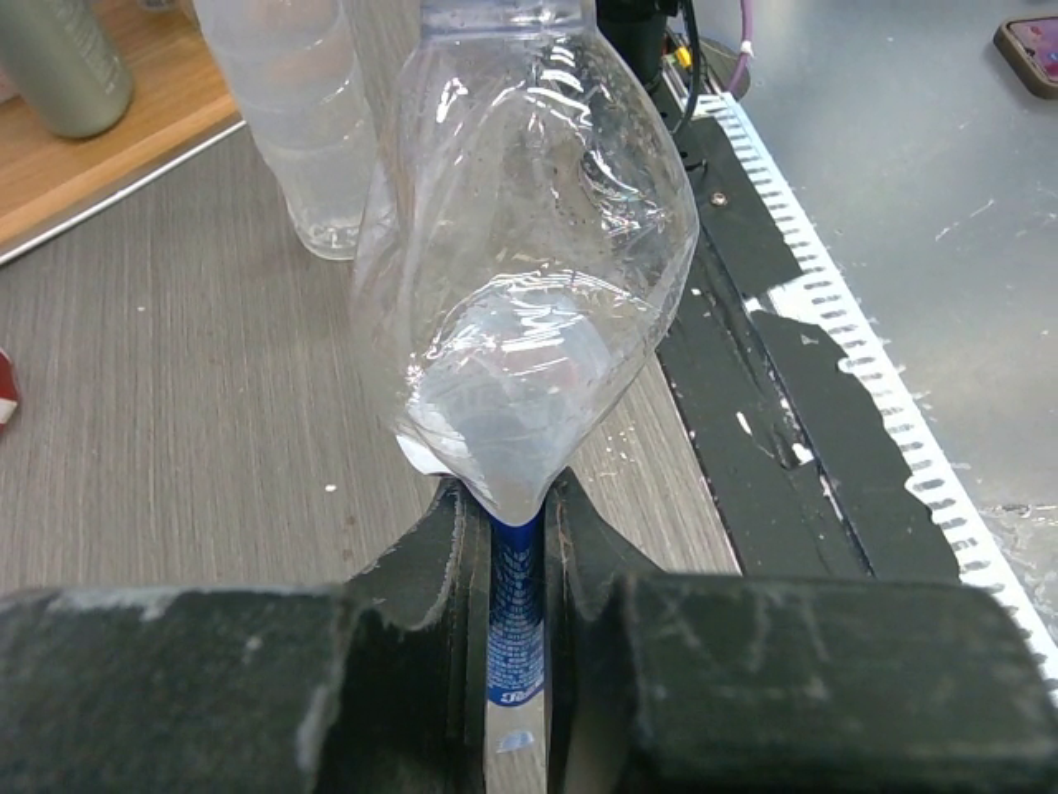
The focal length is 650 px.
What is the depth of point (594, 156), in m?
0.099
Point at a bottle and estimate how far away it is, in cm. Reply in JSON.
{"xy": [285, 53], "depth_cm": 28.0}
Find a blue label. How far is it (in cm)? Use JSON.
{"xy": [516, 599], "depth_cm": 12.1}
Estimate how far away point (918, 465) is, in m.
0.339
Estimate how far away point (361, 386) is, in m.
0.363
